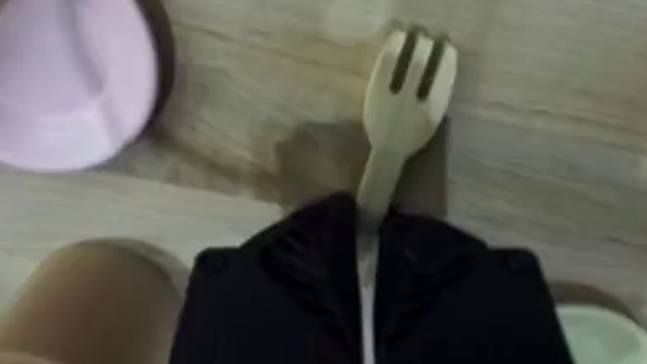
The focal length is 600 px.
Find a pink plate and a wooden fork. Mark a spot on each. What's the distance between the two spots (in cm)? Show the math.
Pink plate: pixel (50, 104), depth ≈ 19.0 cm
Wooden fork: pixel (415, 71), depth ≈ 19.1 cm
Gap in the image plane ≈ 11.6 cm
Depth gap = 19.1 − 19.0 = 0.1 cm
Total distance = √(gap in the image plane² + depth gap²) = √(11.6² + 0.1²) = 11.6 cm
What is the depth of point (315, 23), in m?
0.18
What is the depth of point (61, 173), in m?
0.21
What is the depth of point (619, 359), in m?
0.23
